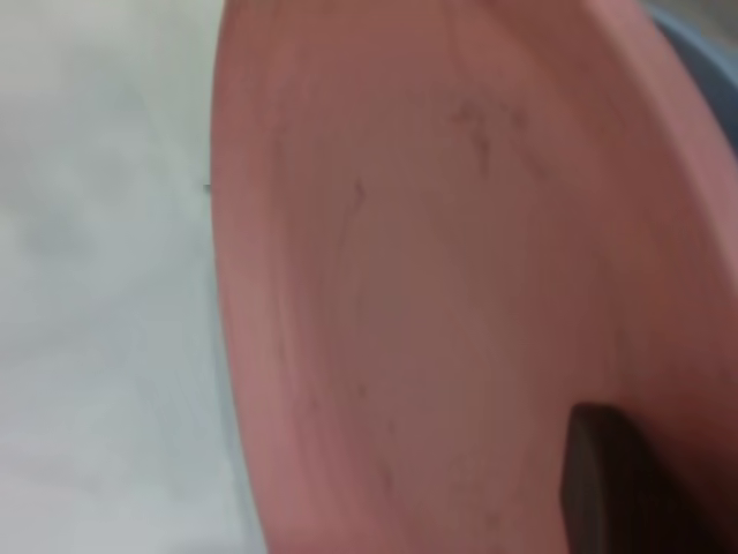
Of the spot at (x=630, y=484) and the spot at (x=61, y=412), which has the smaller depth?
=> spot at (x=630, y=484)
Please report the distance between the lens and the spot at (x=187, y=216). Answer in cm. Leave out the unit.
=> 35.5
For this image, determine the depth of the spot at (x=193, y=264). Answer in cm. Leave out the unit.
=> 34.7
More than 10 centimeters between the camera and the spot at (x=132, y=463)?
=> Yes
